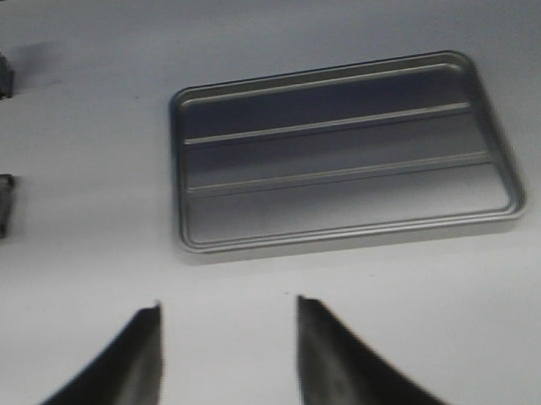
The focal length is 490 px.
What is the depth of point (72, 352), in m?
0.327
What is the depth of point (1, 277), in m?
0.360
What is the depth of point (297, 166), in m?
0.367
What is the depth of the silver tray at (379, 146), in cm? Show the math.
Real size ≈ 23.3 cm
Edge pixels: (176, 169), (499, 133)
Apparent size = sqrt((499 - 176)^2 + (169 - 133)^2) = 325 px
Depth = focal length * real size / apparent size = 490 * 23.3 / 325 = 35.1 cm
